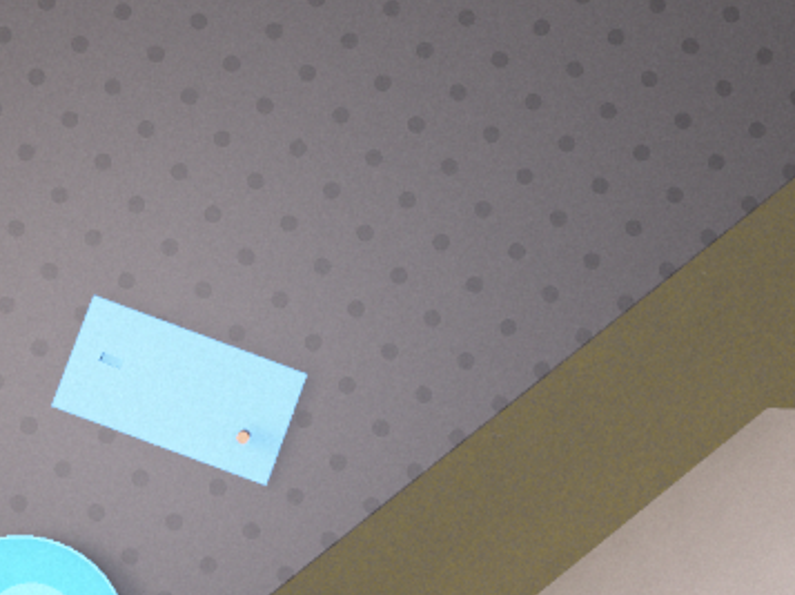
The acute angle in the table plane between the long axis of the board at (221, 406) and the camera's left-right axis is 20 deg.
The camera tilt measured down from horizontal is 83 deg.
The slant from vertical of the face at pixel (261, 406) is 90 deg.
